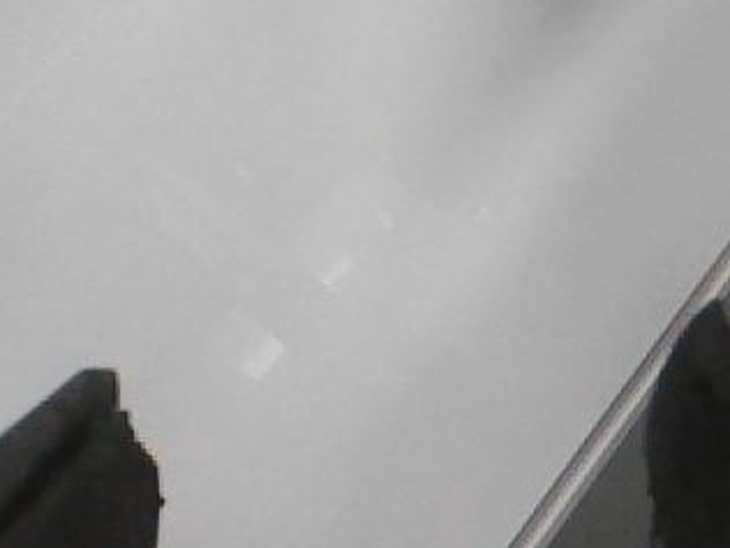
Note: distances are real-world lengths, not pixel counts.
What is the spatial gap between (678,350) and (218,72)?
24.1 centimetres

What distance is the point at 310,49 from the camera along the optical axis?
347 mm

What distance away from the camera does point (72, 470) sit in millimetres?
99

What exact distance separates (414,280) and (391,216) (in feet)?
0.086

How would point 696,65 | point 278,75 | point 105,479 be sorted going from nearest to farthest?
point 105,479
point 278,75
point 696,65

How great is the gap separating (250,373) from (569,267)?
0.454 ft

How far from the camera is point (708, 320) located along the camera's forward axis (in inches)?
4.56

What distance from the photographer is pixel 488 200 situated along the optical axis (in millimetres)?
402

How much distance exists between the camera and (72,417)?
0.344 ft

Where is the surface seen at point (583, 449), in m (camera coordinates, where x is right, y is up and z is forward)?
(0.089, -0.071, 0.465)

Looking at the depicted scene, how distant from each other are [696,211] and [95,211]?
0.257 m

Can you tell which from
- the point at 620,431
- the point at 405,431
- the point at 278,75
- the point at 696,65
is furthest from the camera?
the point at 620,431

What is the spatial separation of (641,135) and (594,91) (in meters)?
0.033

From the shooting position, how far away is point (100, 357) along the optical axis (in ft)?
1.103

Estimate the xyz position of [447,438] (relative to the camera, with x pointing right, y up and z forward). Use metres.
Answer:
(0.030, -0.060, 0.420)

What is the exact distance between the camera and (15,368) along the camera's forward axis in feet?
1.064

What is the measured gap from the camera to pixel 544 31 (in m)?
0.396

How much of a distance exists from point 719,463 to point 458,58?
0.950 ft

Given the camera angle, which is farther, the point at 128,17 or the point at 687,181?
the point at 687,181

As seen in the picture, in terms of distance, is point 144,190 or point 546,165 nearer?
point 144,190

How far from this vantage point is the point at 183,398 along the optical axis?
1.159 feet

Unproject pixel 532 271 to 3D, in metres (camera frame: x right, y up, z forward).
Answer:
(0.063, 0.001, 0.422)
